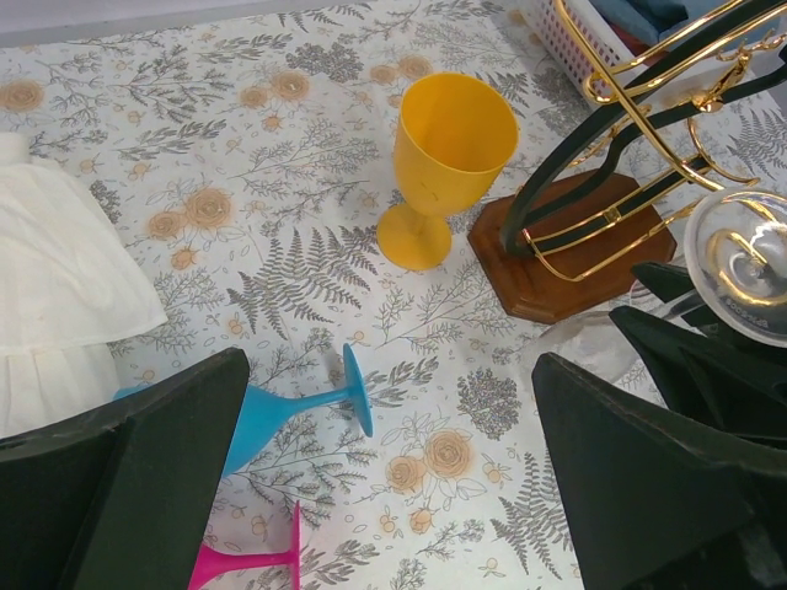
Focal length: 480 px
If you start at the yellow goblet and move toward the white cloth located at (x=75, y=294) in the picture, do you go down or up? down
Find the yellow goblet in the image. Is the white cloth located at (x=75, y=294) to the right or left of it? left
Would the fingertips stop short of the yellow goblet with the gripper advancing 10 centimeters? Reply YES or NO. YES.
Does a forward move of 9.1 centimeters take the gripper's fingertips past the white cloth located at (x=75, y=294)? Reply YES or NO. NO.
